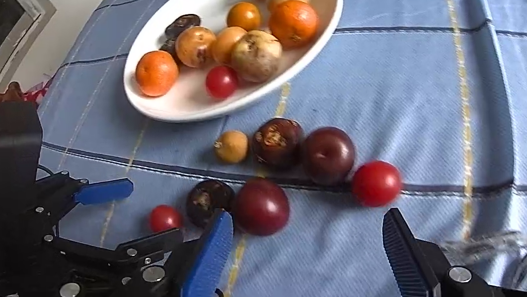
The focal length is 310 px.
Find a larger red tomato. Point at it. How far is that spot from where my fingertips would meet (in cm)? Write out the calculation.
Where the fingertips would meet: at (311, 221), depth ~ 12.9 cm
Larger red tomato: at (375, 182), depth ~ 18.7 cm
Forward = object depth - fingertip depth = 18.7 - 12.9 = 5.8 cm
Right of the fingertips ~ 4.1 cm
Down from the fingertips ~ -0.8 cm
Straight-line distance = sqrt(forward**2 + right**2 + down**2) = sqrt(5.8**2 + 4.1**2 + (-0.8)**2) = 7.1 cm
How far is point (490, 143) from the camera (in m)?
0.202
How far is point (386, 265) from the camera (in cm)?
18.3
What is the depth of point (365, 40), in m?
0.284
